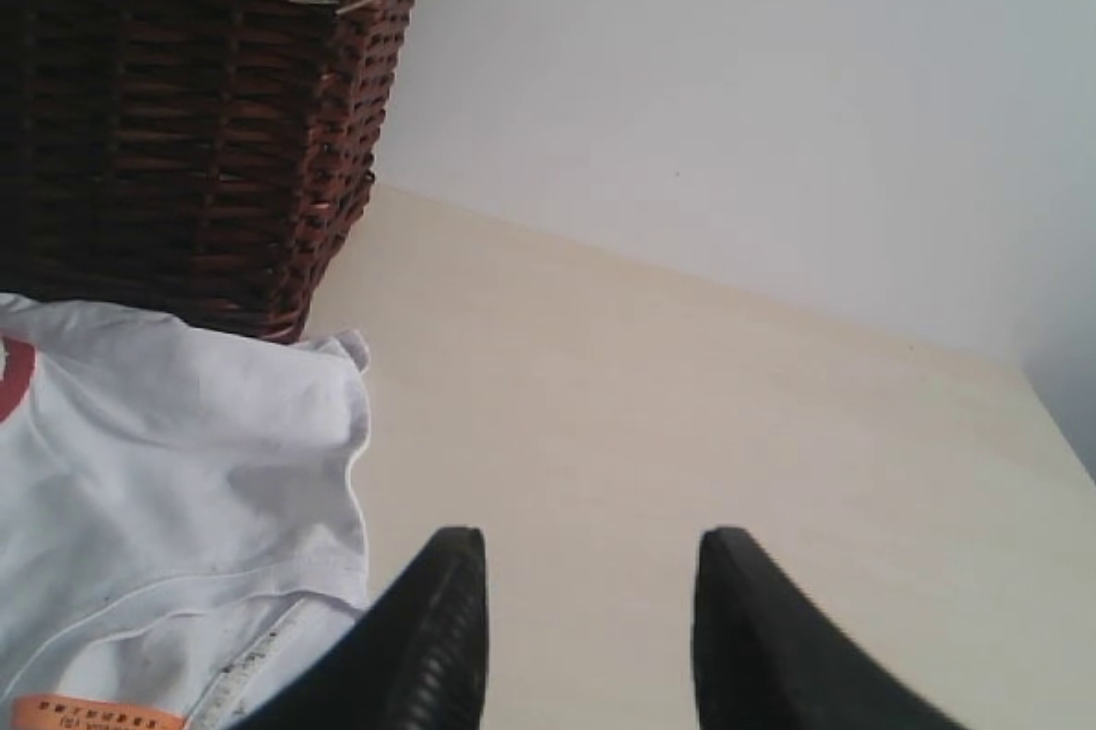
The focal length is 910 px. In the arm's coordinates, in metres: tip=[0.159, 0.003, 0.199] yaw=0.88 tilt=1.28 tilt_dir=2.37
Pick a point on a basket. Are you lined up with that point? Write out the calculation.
Basket: at (187, 118)
Where the gripper would land if lowered straight down: below the picture
Offset right in the picture ≈ -0.150 m
Offset up in the picture ≈ 0.309 m
Picture right, in the arm's axes = (cos(yaw), sin(yaw)) = (cos(0.88), sin(0.88)) = (0.637, 0.771)
Picture up, in the arm's axes = (-sin(yaw), cos(yaw)) = (-0.771, 0.637)
Move = offset right × picture right + offset up × picture up = -0.150 × (0.637, 0.771) + 0.309 × (-0.771, 0.637) = (-0.334, 0.081) m
Goal = tip + move = (0.159, 0.003) + (-0.334, 0.081) = (-0.175, 0.084) m
Length of the move = √((-0.334)² + 0.081²) = 0.344 m
Lined up (within 0.02 m)? 0.344 ≥ 0.02, so no
